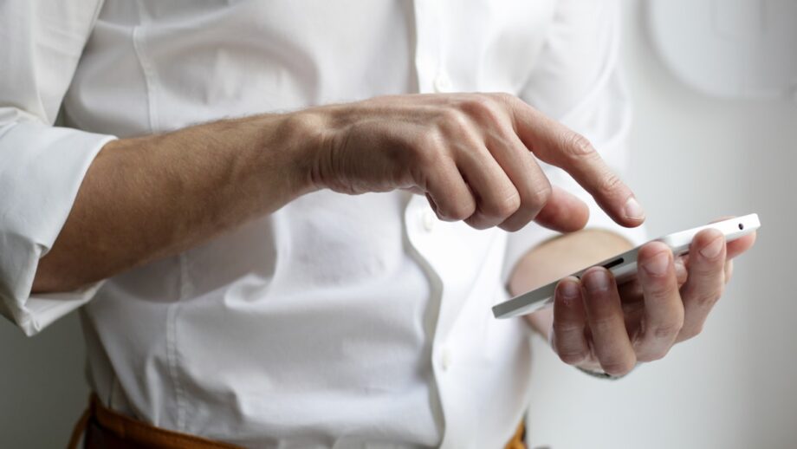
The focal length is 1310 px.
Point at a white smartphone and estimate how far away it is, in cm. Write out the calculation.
Pixel: (625, 265)
Endpoints: (493, 312), (755, 216)
Size in the image = sqrt((755 - 493)^2 + (312 - 216)^2) = 279 px
Real size ≈ 13.6 cm
Distance from the camera = focal length * real size / size in the image = 1310 * 13.6 / 279 = 63.9 cm
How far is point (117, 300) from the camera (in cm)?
74.7
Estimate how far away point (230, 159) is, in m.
0.661
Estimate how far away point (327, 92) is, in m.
0.738
